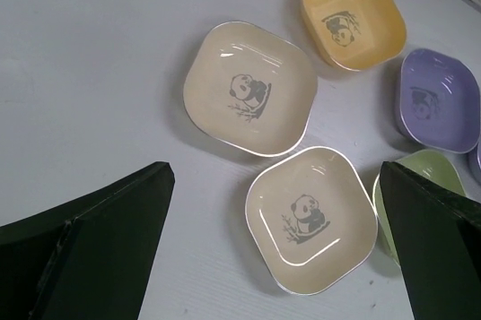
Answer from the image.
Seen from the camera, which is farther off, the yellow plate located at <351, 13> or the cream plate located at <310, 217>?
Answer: The yellow plate
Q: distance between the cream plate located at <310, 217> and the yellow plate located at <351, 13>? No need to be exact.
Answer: 0.29 m
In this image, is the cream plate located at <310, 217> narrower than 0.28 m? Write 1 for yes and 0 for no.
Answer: 1
